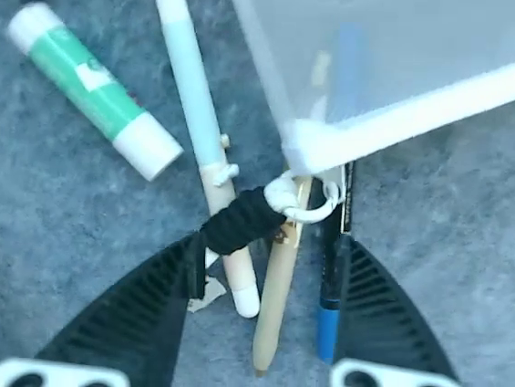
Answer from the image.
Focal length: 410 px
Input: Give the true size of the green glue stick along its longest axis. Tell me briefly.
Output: around 3.4 in
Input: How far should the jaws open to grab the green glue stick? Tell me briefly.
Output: roughly 0.7 in
